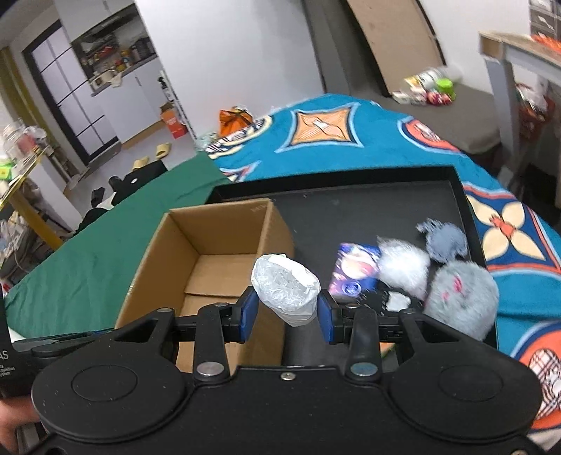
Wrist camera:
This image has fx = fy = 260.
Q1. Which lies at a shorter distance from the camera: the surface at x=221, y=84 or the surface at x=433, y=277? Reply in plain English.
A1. Of the surface at x=221, y=84 and the surface at x=433, y=277, nearest the camera position is the surface at x=433, y=277.

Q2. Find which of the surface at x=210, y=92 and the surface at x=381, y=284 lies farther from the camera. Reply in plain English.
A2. Between the surface at x=210, y=92 and the surface at x=381, y=284, the object deeper in the scene is the surface at x=210, y=92.

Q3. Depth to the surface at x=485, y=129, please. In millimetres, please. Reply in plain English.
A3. The range from the camera to the surface at x=485, y=129 is 463 mm.

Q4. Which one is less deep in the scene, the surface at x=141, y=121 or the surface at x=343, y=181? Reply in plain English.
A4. Looking at the surface at x=141, y=121 and the surface at x=343, y=181, what sits nearer the lens is the surface at x=343, y=181.

